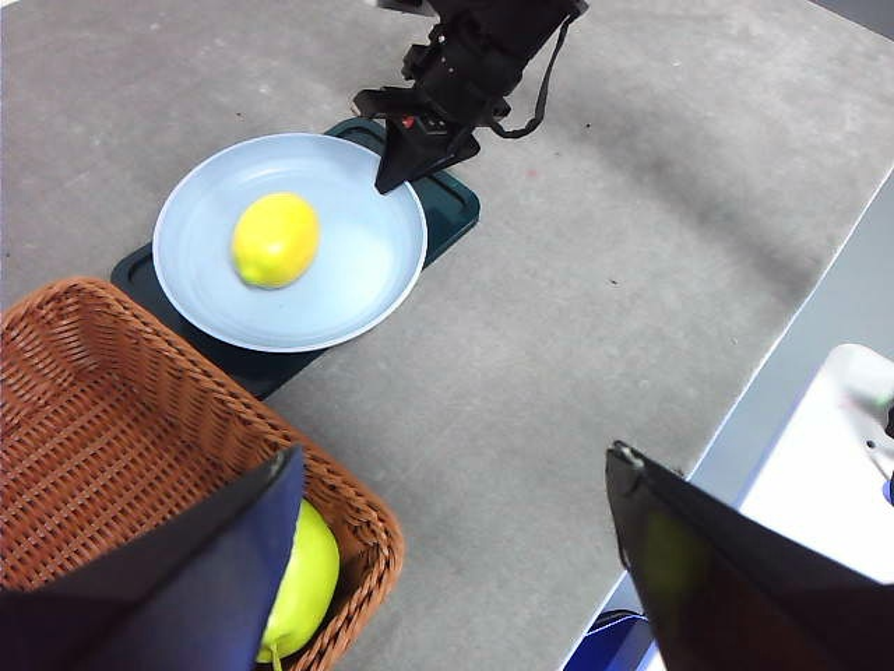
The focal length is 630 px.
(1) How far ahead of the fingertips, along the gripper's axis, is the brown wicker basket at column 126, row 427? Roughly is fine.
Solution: 262 mm.
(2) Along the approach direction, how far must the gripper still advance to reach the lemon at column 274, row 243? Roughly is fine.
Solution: That'd be 344 mm.
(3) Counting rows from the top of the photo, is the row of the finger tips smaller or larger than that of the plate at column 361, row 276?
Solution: The row number is larger for the finger tips.
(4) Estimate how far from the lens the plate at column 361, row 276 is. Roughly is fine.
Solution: 499 mm or so.
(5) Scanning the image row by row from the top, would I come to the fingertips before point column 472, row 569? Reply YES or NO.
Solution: YES.
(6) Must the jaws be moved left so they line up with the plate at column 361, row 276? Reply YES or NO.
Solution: YES
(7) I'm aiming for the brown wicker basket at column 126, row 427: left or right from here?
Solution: Easy: left.
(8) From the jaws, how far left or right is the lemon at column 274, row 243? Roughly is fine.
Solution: 132 mm to the left, more or less.
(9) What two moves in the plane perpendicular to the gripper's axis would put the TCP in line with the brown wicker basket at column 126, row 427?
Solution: It's 216 mm to the left and 129 mm down in the gripper's frame.
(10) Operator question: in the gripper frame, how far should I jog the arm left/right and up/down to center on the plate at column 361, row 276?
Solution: The alignment correction needed for the plate at column 361, row 276 in gripper coordinates is 77 mm to the left and 59 mm down.
